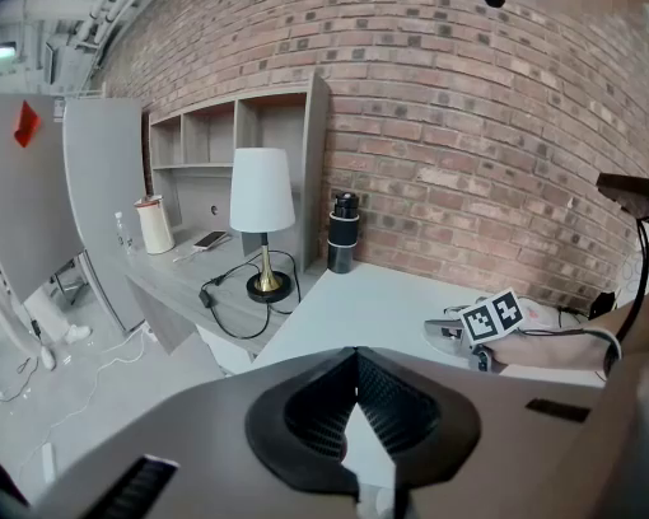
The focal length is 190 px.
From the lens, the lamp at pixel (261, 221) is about 16 inches away.
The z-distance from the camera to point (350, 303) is 20 inches.
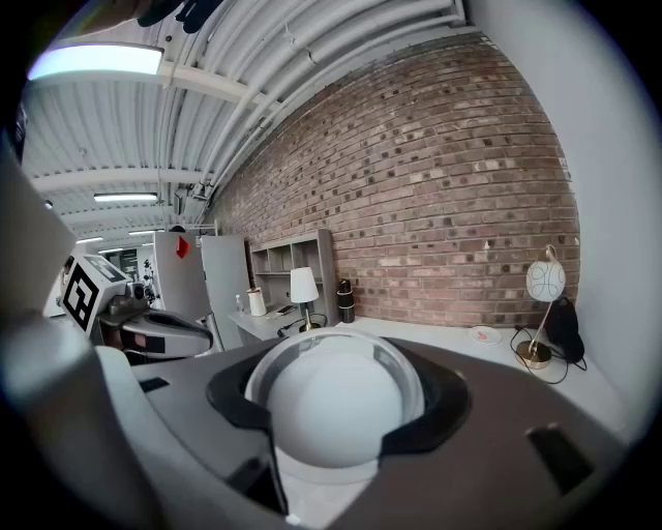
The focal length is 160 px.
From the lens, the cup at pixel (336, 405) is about 3 inches away.
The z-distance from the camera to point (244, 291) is 68 inches.
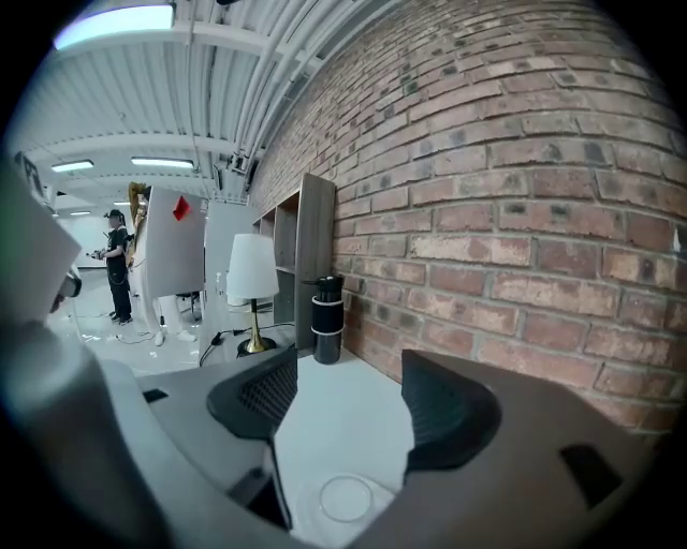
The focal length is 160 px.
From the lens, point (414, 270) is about 13 inches away.
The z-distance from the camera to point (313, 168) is 28 inches.
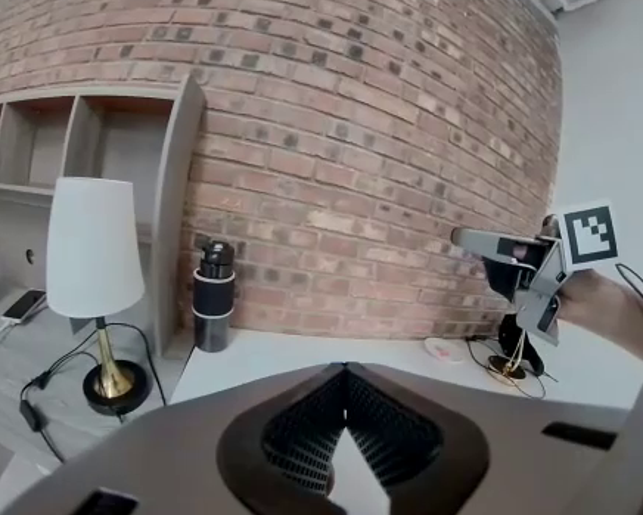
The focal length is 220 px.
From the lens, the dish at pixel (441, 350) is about 27 inches away.
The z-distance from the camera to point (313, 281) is 24 inches.
